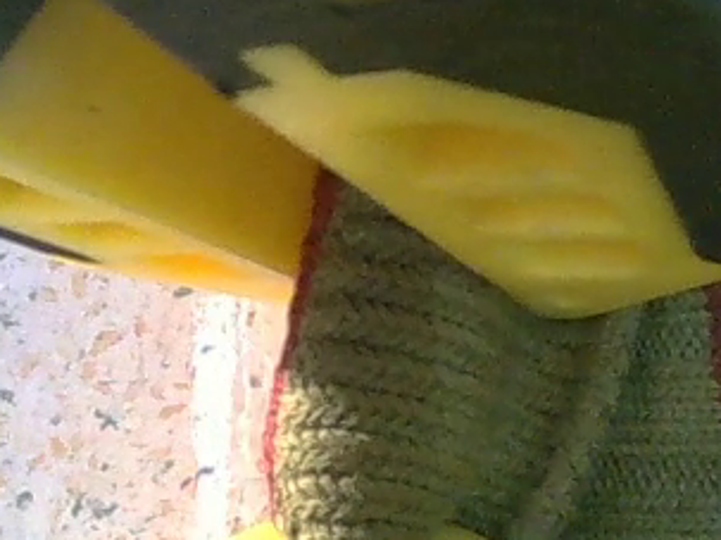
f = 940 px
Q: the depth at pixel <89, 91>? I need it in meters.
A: About 0.070 m from the camera.
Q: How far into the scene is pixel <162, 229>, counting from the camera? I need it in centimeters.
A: About 7.7 cm.
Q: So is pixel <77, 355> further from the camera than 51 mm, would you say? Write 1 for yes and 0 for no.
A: 1
